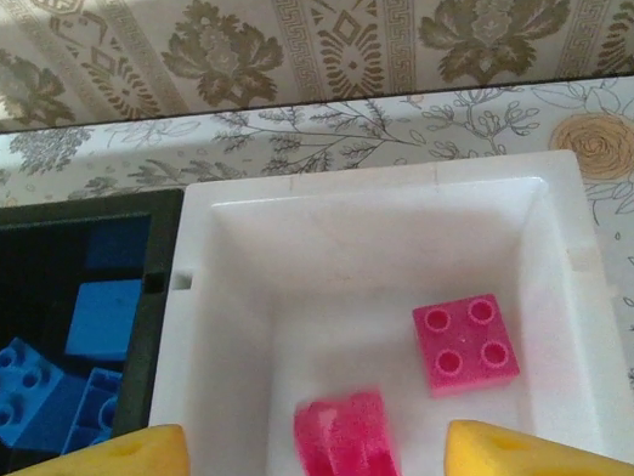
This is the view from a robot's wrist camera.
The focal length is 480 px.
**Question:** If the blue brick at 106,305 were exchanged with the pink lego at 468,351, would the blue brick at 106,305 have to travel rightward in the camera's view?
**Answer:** yes

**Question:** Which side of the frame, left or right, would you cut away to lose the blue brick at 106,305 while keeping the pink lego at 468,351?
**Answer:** left

